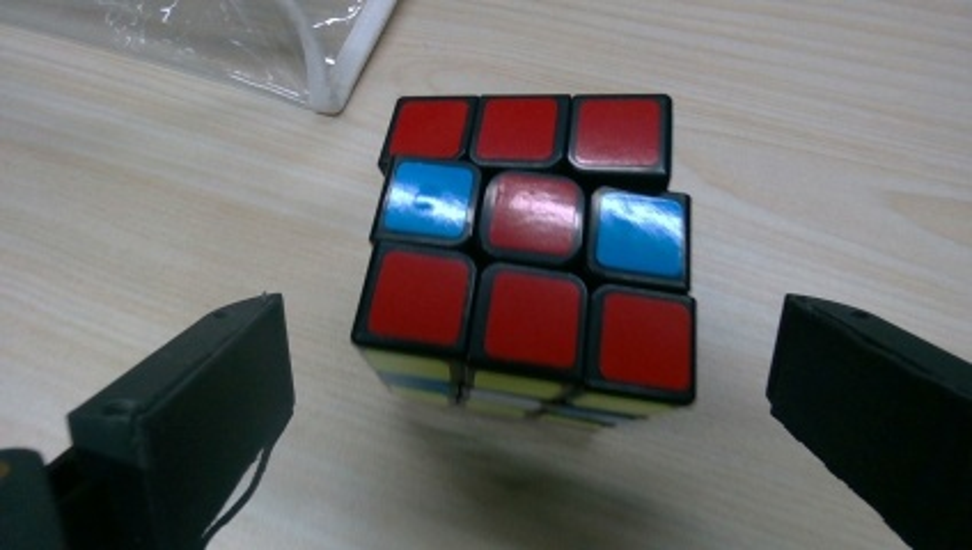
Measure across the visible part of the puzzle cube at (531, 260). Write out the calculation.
True size ≈ 5.4 cm
Opposite edges: (372, 260), (688, 260)
Size in pixels = 688 - 372 = 316 px
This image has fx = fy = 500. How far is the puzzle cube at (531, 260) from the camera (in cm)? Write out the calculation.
Depth = focal length × true size / size in pixels = 500 × 5.4 / 316 = 8.5 cm
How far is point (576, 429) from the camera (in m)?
0.13
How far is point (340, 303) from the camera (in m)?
0.15
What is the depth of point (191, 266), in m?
0.15
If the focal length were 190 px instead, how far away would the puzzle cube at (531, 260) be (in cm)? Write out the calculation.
Depth = focal length × true size / size in pixels = 190 × 5.4 / 316 = 3.2 cm
